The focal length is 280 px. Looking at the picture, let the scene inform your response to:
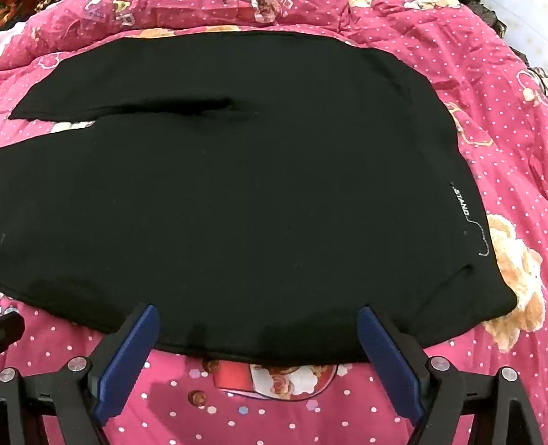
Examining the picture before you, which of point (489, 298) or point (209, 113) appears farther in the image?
point (209, 113)

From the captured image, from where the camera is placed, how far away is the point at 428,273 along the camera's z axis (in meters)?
0.172

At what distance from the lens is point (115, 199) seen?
0.619 ft

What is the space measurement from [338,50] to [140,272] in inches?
13.80

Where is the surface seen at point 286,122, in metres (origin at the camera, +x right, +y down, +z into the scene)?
(0.012, -0.088, 0.231)

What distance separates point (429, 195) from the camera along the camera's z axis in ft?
0.702

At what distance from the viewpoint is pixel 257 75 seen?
0.867 feet

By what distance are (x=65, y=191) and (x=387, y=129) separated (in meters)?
0.307

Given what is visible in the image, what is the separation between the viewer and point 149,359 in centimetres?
14.1

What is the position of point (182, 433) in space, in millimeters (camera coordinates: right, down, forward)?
(-51, 123, 120)

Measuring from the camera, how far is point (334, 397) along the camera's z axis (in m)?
0.137

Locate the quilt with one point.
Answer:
(302,424)

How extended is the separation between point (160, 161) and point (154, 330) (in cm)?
15.1

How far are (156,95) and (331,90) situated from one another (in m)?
0.180

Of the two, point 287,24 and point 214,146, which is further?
point 287,24

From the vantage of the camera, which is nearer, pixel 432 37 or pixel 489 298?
pixel 489 298

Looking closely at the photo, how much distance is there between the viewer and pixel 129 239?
0.572ft

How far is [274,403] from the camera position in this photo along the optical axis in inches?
5.38
